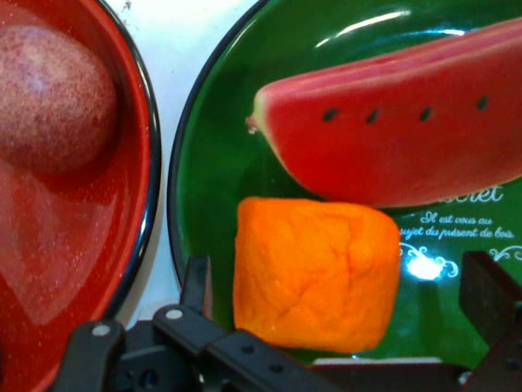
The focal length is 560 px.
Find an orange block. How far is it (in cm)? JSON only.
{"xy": [317, 271], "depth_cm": 18.4}
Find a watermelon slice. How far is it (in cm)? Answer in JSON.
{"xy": [418, 125], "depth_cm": 19.5}
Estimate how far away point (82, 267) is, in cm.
25.5
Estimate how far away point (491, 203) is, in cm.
23.7
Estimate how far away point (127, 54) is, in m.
0.24
